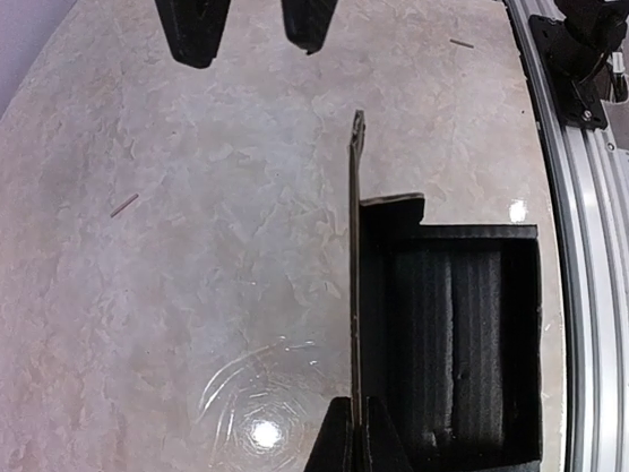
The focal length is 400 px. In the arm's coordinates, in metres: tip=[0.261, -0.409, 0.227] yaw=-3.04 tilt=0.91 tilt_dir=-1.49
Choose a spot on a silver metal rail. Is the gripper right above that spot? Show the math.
Silver metal rail: pixel (621, 323)
Going straight down, the gripper lands at: (350, 401)
Error right in the image ≈ 0.265 m
Error up in the image ≈ 0.042 m
Image right, in the arm's axes = (cos(yaw), sin(yaw)) = (cos(-3.04), sin(-3.04)) = (-0.995, -0.101)
Image up, in the arm's axes = (-sin(yaw), cos(yaw)) = (0.101, -0.995)
Move = error right · image right + error up · image up = 0.265 · (-0.995, -0.101) + 0.042 · (0.101, -0.995) = (-0.259, -0.069) m
New position = tip + move = (0.261, -0.409) + (-0.259, -0.069) = (0.002, -0.478) m
Length of the move = √((-0.259)² + (-0.069)²) = 0.268 m
Lined up (within 0.02 m)? 0.268 ≥ 0.02, so no
